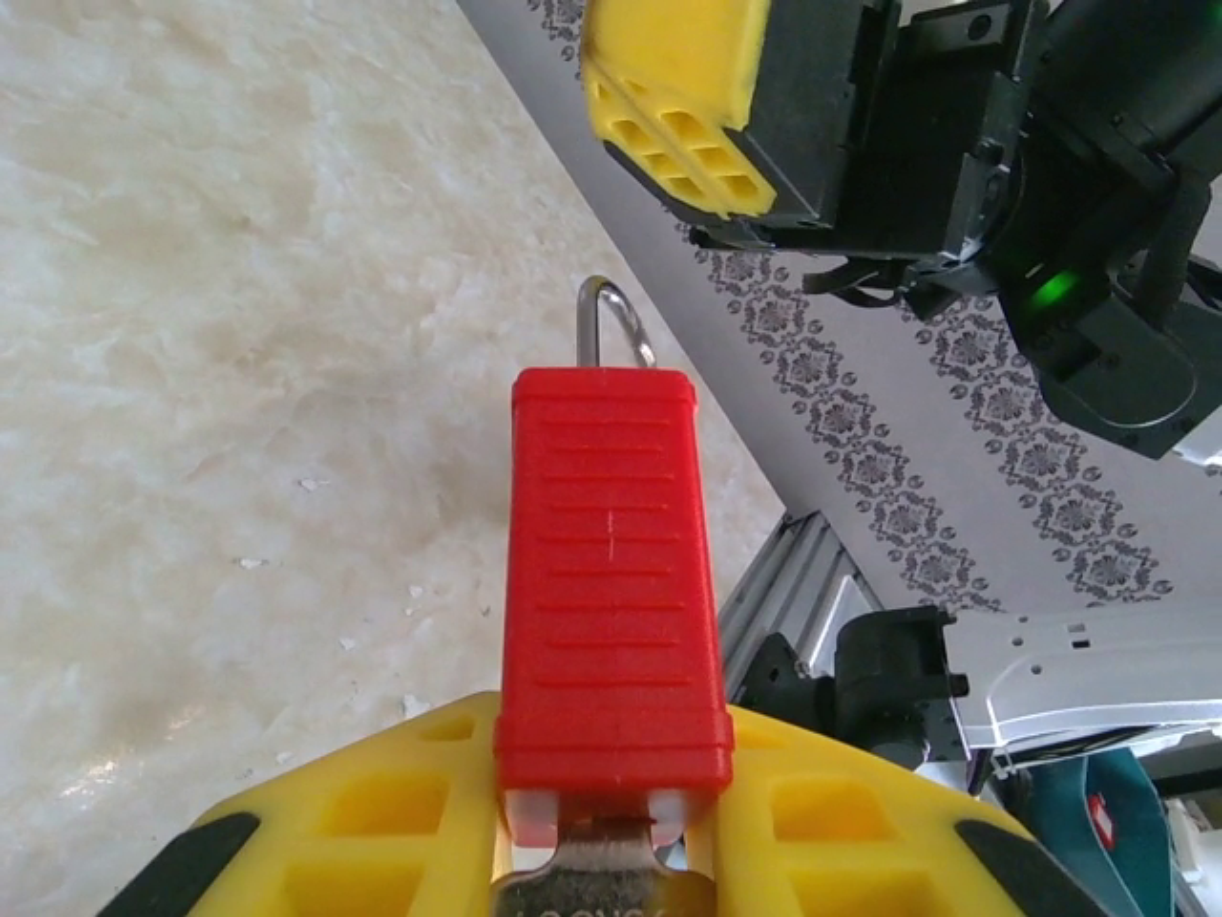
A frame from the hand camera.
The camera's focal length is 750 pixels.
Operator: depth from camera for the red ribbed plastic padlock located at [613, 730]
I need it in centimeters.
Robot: 6.3 centimeters
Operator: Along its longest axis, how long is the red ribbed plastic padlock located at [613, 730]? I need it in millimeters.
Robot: 45 millimeters
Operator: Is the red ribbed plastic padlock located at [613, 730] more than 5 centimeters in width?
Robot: no
